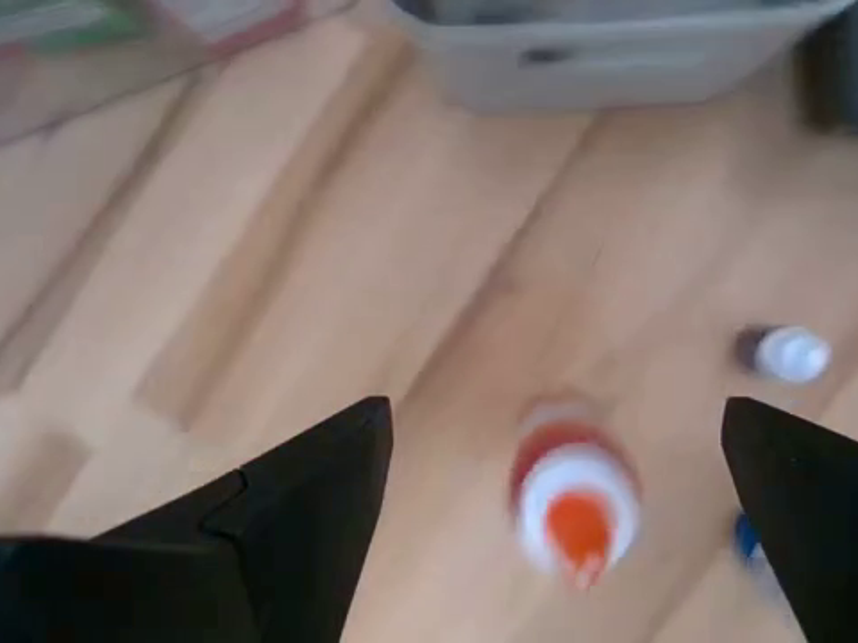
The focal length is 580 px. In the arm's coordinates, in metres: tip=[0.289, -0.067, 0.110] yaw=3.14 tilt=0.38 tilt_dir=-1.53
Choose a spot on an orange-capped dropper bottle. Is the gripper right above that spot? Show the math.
Orange-capped dropper bottle: at (572, 490)
Spot straight below the gripper: (541, 385)
Error right in the picture ≈ 0.004 m
Error up in the picture ≈ -0.019 m
Picture right, in the arm's axes = (cos(yaw), sin(yaw)) = (cos(3.14), sin(3.14)) = (-1.000, 0.002)
Picture up, in the arm's axes = (-sin(yaw), cos(yaw)) = (-0.002, -1.000)
Move = error right × picture right + error up × picture up = 0.004 × (-1.000, 0.002) + (-0.019) × (-0.002, -1.000) = (-0.004, 0.019) m
New position = tip + move = (0.289, -0.067) + (-0.004, 0.019) = (0.285, -0.048) m
Distance to move = √((-0.004)² + 0.019²) = 0.019 m
Lined up (within 0.02 m)? 0.019 < 0.02, so yes
